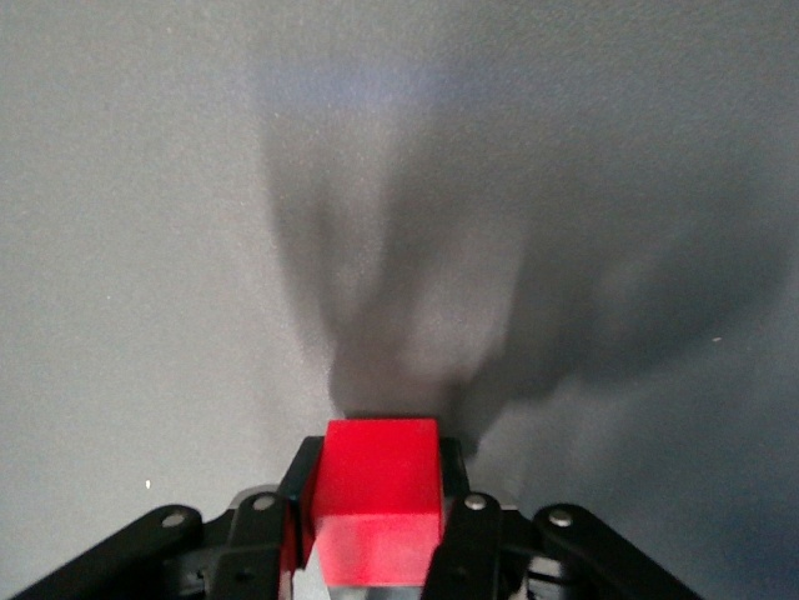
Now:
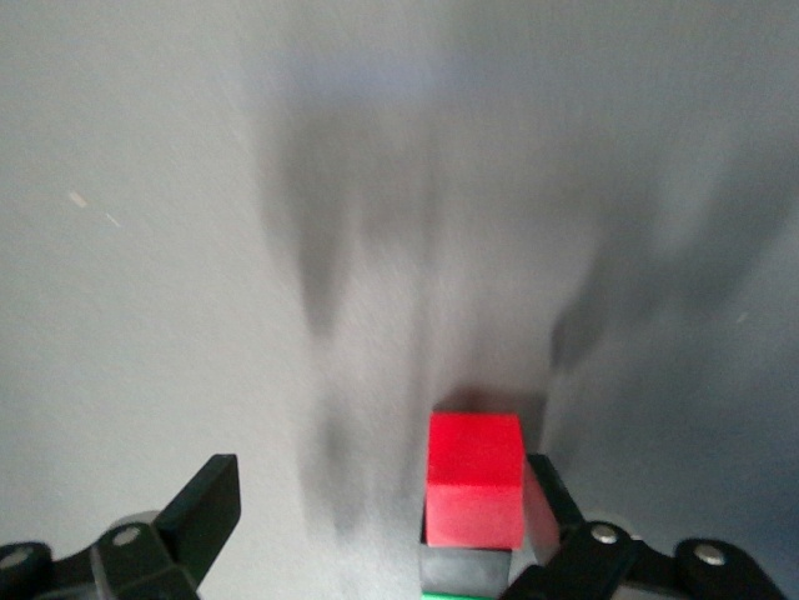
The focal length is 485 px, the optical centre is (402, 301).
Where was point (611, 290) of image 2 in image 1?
[564, 296]
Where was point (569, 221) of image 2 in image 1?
[513, 210]
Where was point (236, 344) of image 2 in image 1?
[131, 345]
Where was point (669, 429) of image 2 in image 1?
[635, 460]
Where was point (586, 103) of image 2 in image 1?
[529, 58]
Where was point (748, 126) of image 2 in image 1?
[734, 94]
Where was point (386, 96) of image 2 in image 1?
[281, 45]
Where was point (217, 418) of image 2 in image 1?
[118, 428]
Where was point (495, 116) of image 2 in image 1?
[416, 74]
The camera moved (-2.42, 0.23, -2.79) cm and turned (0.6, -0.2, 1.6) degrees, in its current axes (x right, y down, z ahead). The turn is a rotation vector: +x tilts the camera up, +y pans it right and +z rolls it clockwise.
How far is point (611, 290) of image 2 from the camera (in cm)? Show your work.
Match in image 1: (564, 296)
Lens distortion: small
Without the rotation = (564, 296) rotated by (-0.6, 0.2, -1.6) degrees = (566, 297)
Parallax in x = 566 - 611 = -45 px
Pixels from centre = 566 - 402 = 164 px
Depth = (focal length × move right - pixels from centre × move ahead) / parallax = (485 × (-2.42) - 164 × (-2.79)) / (-45) = (-1173.7 - (-457.56)) / (-45) = -716.14 / (-45) = 15.9 cm
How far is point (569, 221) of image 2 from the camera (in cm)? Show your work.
Match in image 1: (513, 210)
Lens distortion: small
Without the rotation = (513, 210) rotated by (-0.6, 0.2, -1.6) degrees = (512, 212)
Parallax in x = 512 - 569 = -57 px
Pixels from centre = 512 - 402 = 110 px
Depth = (focal length × move right - pixels from centre × move ahead) / parallax = (485 × (-2.42) - 110 × (-2.79)) / (-57) = (-1173.7 - (-306.9)) / (-57) = -866.8 / (-57) = 15.2 cm
